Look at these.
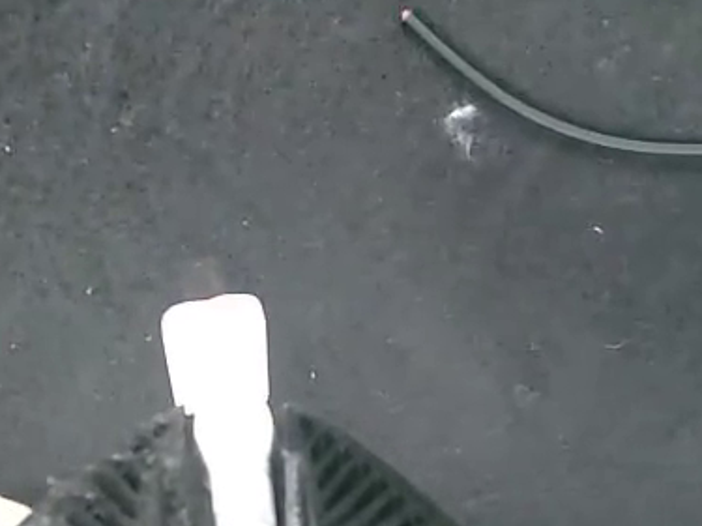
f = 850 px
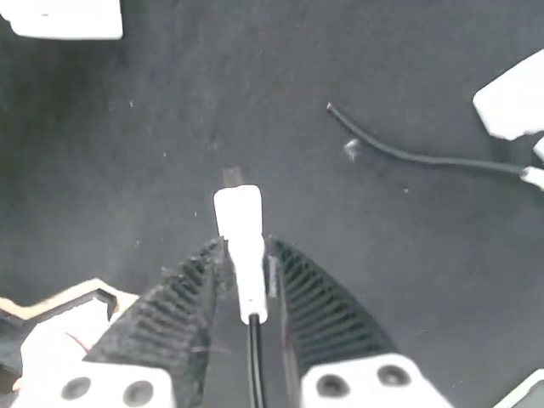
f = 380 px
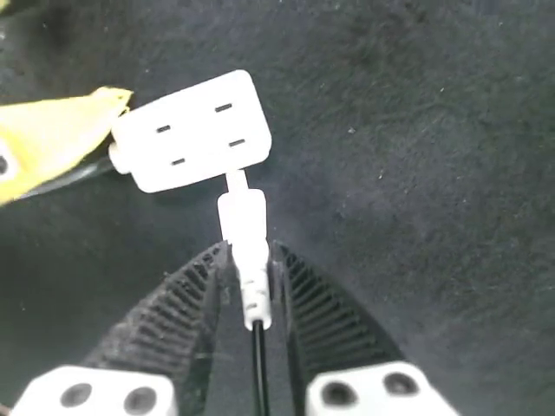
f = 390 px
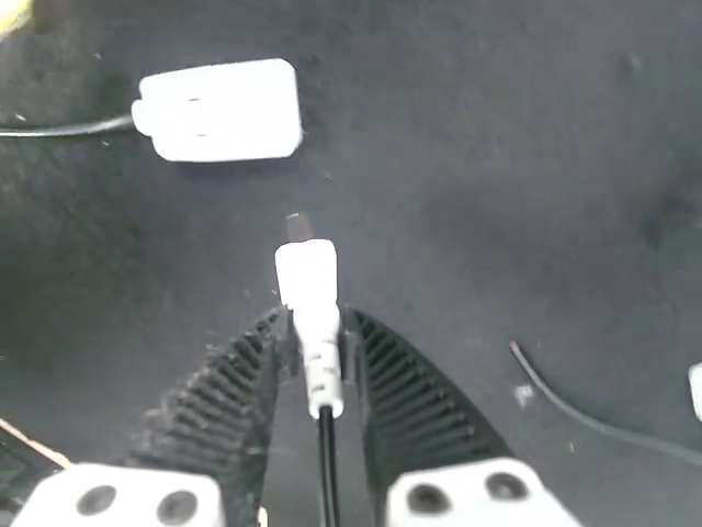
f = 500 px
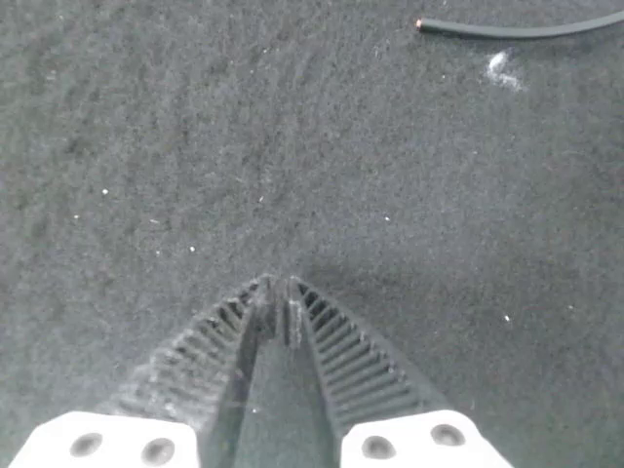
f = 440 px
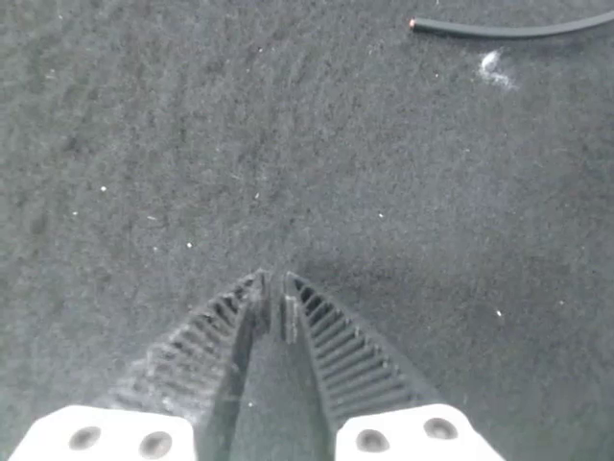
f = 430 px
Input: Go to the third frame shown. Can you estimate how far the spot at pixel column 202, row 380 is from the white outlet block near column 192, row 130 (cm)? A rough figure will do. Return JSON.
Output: {"result_cm": 8}
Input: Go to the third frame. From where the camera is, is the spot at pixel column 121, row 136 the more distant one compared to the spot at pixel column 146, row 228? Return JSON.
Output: {"result": false}
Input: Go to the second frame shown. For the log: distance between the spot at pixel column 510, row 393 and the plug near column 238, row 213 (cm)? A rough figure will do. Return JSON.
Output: {"result_cm": 31}
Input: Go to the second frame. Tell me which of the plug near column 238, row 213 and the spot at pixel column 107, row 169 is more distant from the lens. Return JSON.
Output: {"result": "spot at pixel column 107, row 169"}
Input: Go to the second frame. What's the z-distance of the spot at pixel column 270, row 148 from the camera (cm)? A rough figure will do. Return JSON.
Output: {"result_cm": 23}
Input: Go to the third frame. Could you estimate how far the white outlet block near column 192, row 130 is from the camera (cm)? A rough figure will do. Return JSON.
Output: {"result_cm": 14}
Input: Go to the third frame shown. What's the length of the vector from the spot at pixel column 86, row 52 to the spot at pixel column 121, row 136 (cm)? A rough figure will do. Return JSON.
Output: {"result_cm": 3}
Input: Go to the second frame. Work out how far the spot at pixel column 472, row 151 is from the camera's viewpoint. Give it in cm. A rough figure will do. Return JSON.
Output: {"result_cm": 24}
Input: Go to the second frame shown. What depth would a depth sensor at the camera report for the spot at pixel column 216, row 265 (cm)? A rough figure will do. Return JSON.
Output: {"result_cm": 12}
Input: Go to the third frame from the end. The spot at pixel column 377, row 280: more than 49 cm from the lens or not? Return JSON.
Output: {"result": false}
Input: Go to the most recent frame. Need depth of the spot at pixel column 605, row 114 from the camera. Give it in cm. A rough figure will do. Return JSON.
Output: {"result_cm": 14}
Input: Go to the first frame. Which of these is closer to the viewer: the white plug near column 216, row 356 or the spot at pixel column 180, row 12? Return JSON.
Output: {"result": "white plug near column 216, row 356"}
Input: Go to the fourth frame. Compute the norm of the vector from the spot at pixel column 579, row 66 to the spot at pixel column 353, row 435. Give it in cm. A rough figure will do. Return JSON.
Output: {"result_cm": 19}
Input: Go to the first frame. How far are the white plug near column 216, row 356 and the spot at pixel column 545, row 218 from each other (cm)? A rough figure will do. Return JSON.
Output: {"result_cm": 12}
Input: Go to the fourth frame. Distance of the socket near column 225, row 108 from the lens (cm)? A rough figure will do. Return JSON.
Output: {"result_cm": 17}
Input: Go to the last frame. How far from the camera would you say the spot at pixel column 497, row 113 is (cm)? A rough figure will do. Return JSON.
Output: {"result_cm": 14}
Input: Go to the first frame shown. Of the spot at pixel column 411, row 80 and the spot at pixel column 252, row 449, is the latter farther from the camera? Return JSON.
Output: {"result": false}
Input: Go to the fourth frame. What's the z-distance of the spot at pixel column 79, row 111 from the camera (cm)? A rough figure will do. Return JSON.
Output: {"result_cm": 19}
